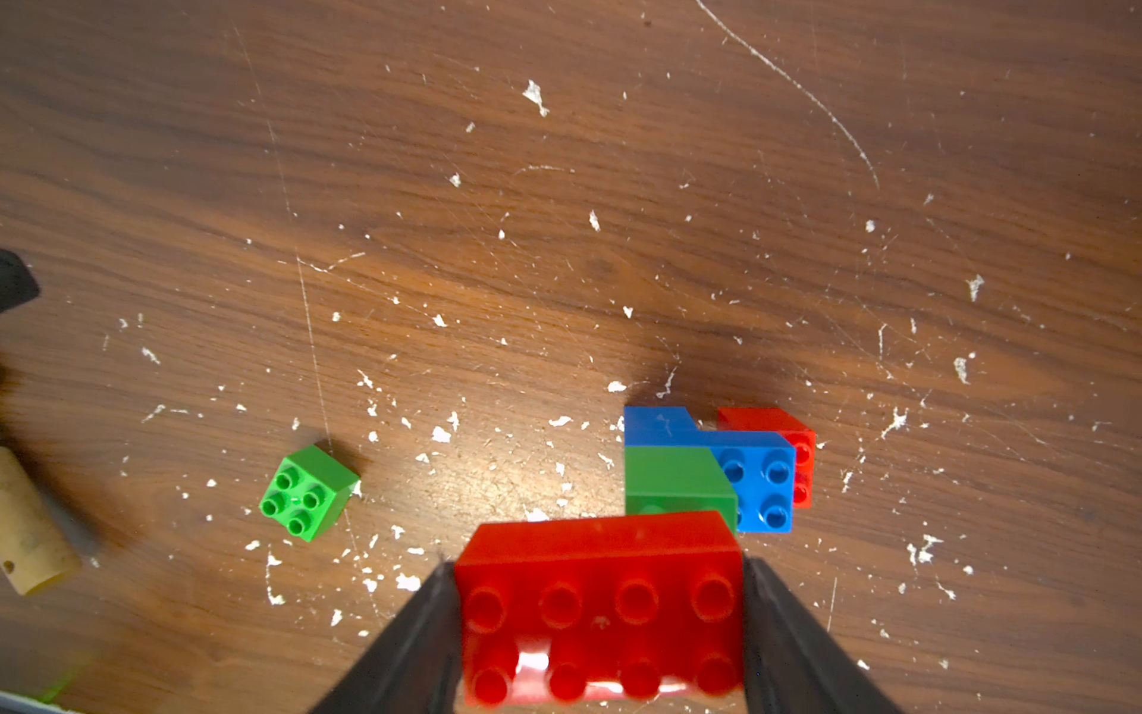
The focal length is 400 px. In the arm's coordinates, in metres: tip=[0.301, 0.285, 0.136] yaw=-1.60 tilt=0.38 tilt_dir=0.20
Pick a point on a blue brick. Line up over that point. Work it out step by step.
Blue brick: pixel (755, 457)
Spot straight below the gripper: (592, 588)
Error right in the image ≈ 0.054 m
Error up in the image ≈ 0.015 m
Image right, in the arm's axes = (cos(yaw), sin(yaw)) = (cos(-1.60), sin(-1.60)) = (-0.029, -1.000)
Image up, in the arm's axes = (-sin(yaw), cos(yaw)) = (1.000, -0.029)
Move = error right × image right + error up × image up = 0.054 × (-0.029, -1.000) + 0.015 × (1.000, -0.029) = (0.013, -0.054) m
Goal = tip + move = (0.301, 0.285) + (0.013, -0.054) = (0.314, 0.231) m
Distance to move = √(0.013² + (-0.054)²) = 0.056 m
Already lined up (within 0.02 m)? 0.056 ≥ 0.02, so no
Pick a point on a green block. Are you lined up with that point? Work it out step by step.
Green block: pixel (311, 487)
Spot straight below the gripper: (592, 588)
Error right in the image ≈ -0.153 m
Error up in the image ≈ -0.020 m, after correcting for the viewing angle (in raw pixels, the point is above the landing spot)
Image right, in the arm's axes = (cos(yaw), sin(yaw)) = (cos(-1.60), sin(-1.60)) = (-0.029, -1.000)
Image up, in the arm's axes = (-sin(yaw), cos(yaw)) = (1.000, -0.029)
Move = error right × image right + error up × image up = -0.153 × (-0.029, -1.000) + (-0.020) × (1.000, -0.029) = (-0.016, 0.154) m
Goal = tip + move = (0.301, 0.285) + (-0.016, 0.154) = (0.285, 0.439) m
Distance to move = √((-0.016)² + 0.154²) = 0.155 m
Lined up (within 0.02 m)? 0.155 ≥ 0.02, so no
